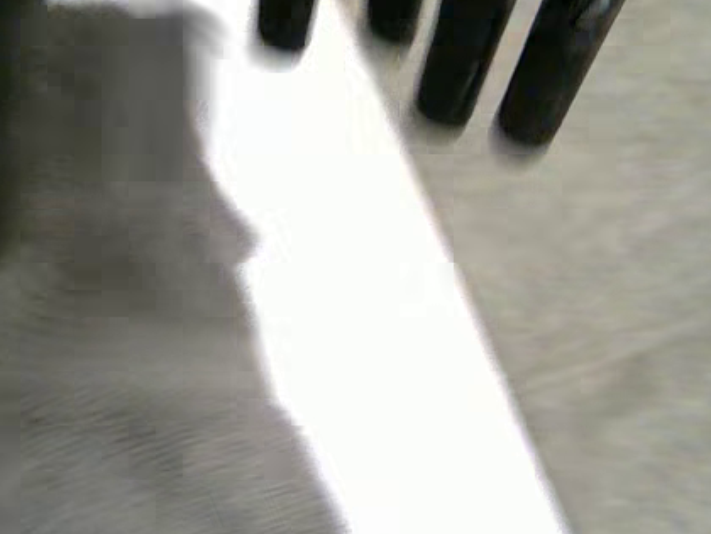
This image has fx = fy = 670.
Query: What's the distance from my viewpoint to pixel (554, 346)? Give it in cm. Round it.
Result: 64 centimeters
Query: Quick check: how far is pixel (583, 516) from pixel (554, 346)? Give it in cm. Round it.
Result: 15 centimeters
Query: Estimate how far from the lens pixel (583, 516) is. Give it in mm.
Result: 606 millimeters
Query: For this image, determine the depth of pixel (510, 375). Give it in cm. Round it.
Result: 66 centimeters
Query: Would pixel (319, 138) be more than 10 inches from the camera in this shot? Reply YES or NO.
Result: YES
